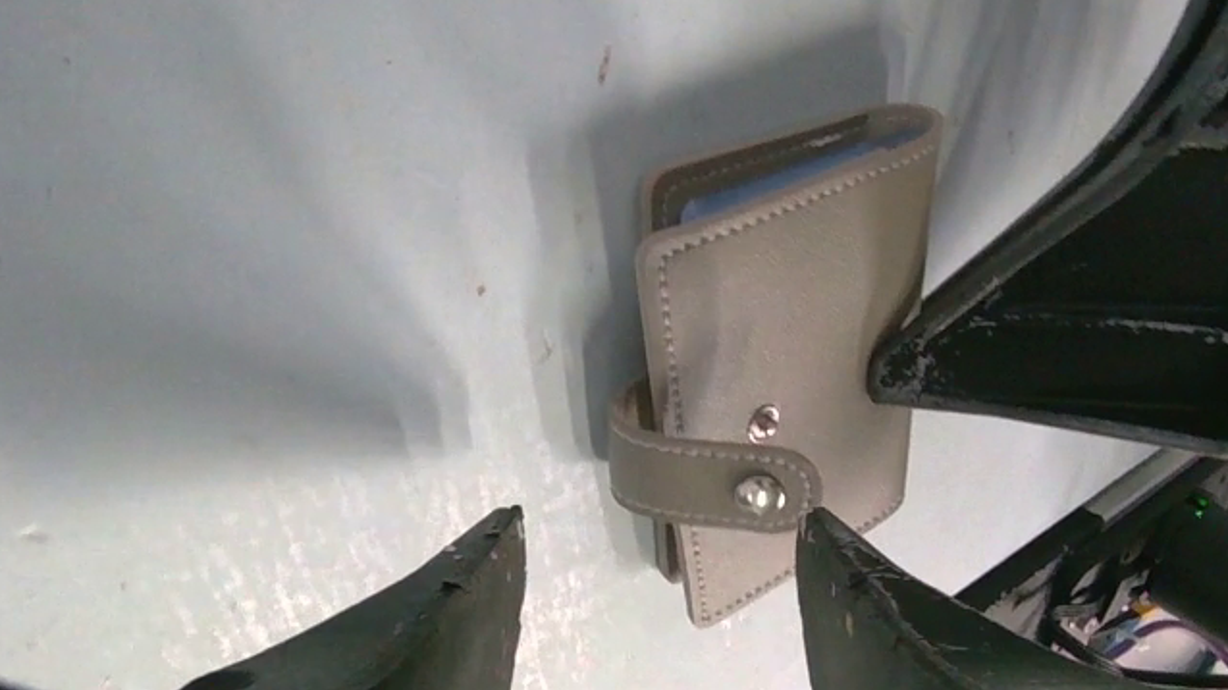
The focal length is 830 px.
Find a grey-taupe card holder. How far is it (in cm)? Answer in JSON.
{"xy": [783, 247], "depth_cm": 16.3}
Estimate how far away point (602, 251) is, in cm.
15.3
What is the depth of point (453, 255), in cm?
13.6
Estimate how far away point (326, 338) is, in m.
0.129
